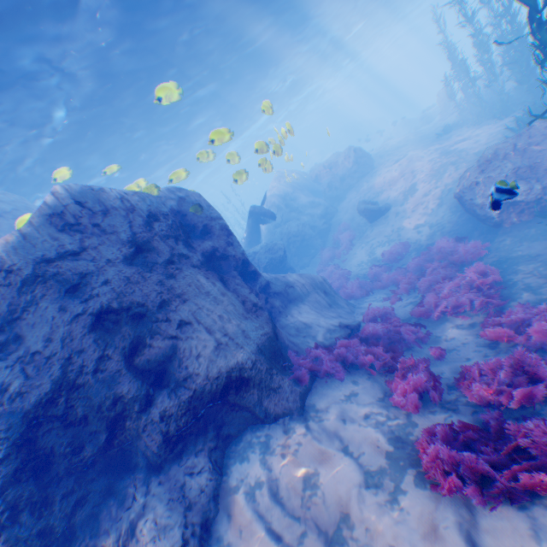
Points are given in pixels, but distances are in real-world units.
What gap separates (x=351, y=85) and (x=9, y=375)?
75245 millimetres

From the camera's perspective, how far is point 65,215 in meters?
5.64

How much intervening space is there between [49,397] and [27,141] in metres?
14.2

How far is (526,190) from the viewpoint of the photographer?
30.3 feet

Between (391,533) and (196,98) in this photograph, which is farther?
(196,98)

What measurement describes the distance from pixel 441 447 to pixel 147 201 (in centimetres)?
735

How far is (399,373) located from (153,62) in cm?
1724

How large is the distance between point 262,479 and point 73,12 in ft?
47.9

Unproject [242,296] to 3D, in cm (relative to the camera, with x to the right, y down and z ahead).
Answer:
(-84, 61, 734)

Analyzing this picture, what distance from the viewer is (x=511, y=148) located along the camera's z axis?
10195 mm

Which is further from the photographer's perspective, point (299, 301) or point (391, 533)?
point (299, 301)

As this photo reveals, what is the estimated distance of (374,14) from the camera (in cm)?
2844

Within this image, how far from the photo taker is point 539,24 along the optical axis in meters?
6.24

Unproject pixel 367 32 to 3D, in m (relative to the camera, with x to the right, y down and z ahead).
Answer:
(11.38, -29.00, 32.97)

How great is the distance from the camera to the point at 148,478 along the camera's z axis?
5.28 metres

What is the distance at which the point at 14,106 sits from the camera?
10805 mm

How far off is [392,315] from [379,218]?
38.0 ft

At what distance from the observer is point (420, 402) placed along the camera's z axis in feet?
17.1

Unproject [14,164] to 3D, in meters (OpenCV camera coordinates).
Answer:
(-13.10, -5.52, 13.86)

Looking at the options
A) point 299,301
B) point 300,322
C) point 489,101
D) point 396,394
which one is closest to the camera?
point 396,394

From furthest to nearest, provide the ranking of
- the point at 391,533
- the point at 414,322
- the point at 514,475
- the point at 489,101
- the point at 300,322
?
the point at 489,101 → the point at 300,322 → the point at 414,322 → the point at 391,533 → the point at 514,475

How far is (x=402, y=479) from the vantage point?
400 cm

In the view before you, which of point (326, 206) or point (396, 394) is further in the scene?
point (326, 206)
